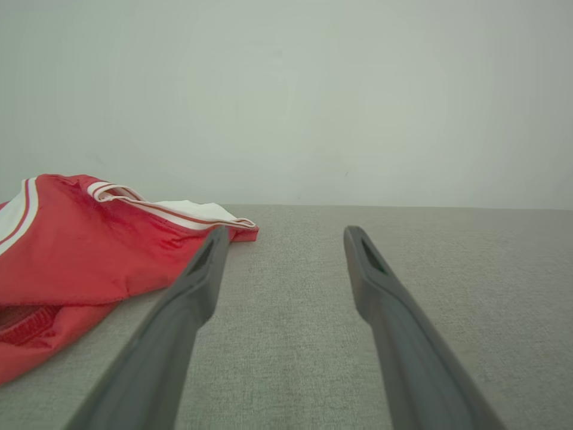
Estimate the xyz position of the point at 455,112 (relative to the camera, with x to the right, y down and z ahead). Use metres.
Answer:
(0.387, -0.236, 0.668)

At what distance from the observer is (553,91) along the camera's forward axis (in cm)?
66.6

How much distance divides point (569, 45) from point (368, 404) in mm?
882

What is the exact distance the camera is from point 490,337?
246 millimetres

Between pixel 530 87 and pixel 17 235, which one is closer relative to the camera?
pixel 17 235

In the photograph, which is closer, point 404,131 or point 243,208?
point 243,208

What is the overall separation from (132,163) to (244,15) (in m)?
0.40

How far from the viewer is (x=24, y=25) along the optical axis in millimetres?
523

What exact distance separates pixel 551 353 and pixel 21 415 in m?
0.39

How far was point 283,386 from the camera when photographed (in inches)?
8.01

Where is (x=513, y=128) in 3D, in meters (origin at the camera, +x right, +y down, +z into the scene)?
(0.547, -0.208, 0.697)

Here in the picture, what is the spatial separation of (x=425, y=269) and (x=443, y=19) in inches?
22.02

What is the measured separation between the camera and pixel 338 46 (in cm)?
59.0

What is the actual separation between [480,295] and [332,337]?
16.3 cm

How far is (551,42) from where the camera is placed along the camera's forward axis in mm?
619

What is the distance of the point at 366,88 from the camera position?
24.76 inches

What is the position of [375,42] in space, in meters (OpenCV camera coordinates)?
(0.182, -0.356, 0.592)

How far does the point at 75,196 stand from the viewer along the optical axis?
258mm

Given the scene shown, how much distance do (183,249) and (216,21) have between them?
49.2 cm

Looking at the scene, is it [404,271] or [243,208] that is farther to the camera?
[243,208]

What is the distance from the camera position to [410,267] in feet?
1.06

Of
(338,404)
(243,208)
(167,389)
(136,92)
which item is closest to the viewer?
(167,389)

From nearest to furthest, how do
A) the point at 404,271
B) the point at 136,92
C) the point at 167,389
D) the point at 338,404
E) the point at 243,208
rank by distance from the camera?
1. the point at 167,389
2. the point at 338,404
3. the point at 404,271
4. the point at 243,208
5. the point at 136,92
